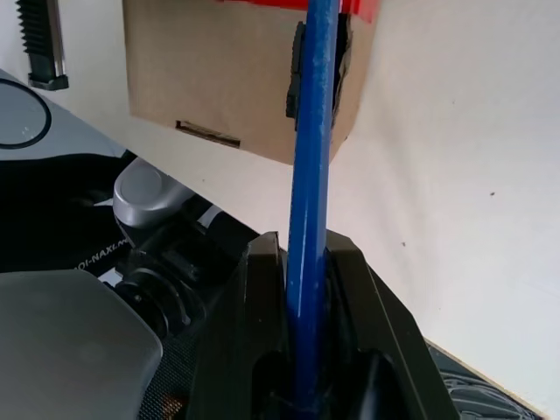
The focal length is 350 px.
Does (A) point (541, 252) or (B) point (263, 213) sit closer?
(A) point (541, 252)

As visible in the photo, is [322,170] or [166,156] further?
[166,156]

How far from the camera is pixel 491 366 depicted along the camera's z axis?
19.7 centimetres

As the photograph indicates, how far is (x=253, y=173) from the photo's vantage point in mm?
220

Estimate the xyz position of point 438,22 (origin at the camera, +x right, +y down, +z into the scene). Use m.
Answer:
(0.069, -0.078, 0.142)

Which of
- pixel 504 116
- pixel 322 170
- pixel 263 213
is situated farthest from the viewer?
pixel 263 213

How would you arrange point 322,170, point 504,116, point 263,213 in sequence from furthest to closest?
point 263,213, point 504,116, point 322,170

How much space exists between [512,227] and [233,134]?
139mm

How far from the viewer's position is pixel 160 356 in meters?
0.30

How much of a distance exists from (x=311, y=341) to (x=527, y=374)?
7.78 inches

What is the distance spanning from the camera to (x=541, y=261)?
16.2cm

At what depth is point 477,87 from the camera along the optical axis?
0.479 feet

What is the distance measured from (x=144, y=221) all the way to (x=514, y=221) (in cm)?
37.5

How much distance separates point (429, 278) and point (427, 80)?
0.11m

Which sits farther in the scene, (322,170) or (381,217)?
(381,217)

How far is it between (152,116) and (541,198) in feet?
0.59

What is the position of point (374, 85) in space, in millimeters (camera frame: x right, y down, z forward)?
(49, -59, 164)

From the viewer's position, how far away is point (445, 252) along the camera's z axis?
18.3cm

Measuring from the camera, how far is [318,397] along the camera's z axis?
0.201 feet

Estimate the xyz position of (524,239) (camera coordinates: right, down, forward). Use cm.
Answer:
(12.0, 1.5, 16.2)

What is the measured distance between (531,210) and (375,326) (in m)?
0.14

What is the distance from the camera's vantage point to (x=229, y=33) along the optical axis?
0.413 ft

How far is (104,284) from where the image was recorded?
1.026 feet
